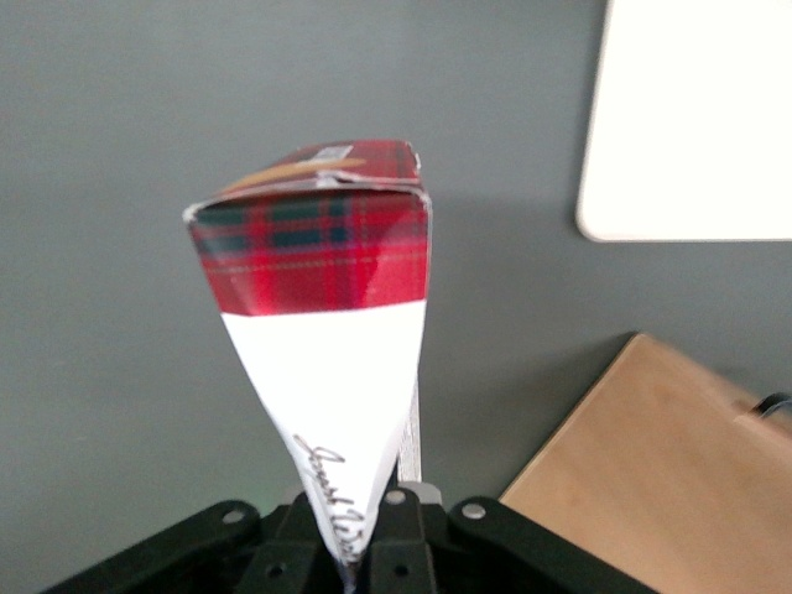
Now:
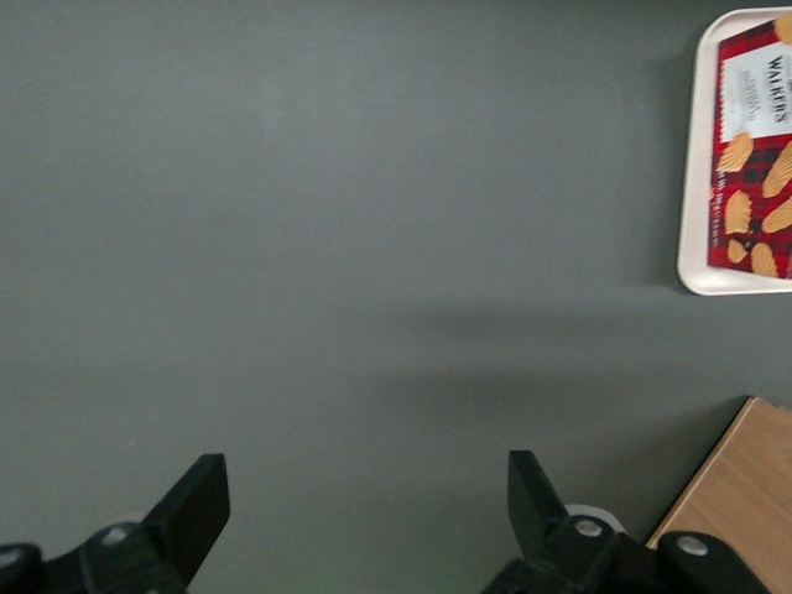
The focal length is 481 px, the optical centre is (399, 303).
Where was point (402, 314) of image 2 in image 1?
hidden
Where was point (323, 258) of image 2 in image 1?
hidden
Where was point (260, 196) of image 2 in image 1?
[163, 126]
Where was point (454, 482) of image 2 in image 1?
hidden
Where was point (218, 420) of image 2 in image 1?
[140, 344]
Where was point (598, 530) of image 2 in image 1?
on the gripper
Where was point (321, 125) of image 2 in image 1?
[221, 52]
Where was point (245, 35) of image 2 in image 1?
out of view
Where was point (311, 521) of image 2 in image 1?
[236, 434]
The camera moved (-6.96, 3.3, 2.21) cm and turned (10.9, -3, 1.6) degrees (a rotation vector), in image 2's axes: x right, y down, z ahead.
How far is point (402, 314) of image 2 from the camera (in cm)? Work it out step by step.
In image 1: hidden, so can't triangulate
Depth by eye ≈ 51.0 cm
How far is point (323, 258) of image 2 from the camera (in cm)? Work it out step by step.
In image 1: hidden, so can't triangulate
Depth by eye ≈ 49.6 cm
